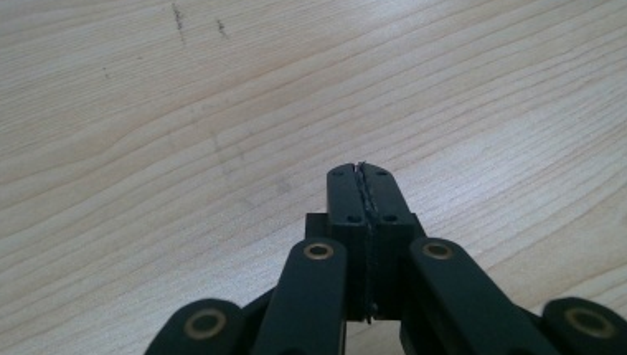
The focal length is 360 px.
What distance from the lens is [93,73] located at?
185 millimetres

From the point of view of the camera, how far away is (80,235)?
5.79 inches

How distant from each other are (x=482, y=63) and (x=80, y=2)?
0.23m

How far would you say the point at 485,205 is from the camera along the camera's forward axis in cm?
13.9

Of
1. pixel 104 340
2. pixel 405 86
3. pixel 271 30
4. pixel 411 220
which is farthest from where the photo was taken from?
pixel 271 30

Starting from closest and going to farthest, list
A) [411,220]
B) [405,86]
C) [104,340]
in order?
[411,220]
[104,340]
[405,86]

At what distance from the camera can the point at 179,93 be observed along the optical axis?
0.17 metres

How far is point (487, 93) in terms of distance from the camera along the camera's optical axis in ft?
0.53

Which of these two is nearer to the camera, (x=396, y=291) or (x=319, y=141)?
(x=396, y=291)

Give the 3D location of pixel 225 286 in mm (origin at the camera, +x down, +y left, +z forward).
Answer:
(40, 33, 134)

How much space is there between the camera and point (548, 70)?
0.16 m

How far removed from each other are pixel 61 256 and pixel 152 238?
0.121 feet

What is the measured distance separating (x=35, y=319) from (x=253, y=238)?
3.34 inches

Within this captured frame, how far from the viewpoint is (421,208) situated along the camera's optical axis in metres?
0.14

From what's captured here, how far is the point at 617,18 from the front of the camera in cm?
17.4

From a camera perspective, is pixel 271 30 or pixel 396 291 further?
pixel 271 30

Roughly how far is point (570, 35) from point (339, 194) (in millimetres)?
163

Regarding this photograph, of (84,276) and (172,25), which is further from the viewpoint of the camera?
(172,25)

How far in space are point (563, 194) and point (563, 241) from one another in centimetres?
2.0

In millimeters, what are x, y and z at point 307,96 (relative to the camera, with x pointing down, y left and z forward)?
(-38, 3, 168)

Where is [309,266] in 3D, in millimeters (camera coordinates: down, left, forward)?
(17, 1, 68)

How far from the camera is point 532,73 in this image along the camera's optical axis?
0.16 metres

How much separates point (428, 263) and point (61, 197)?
0.16 m
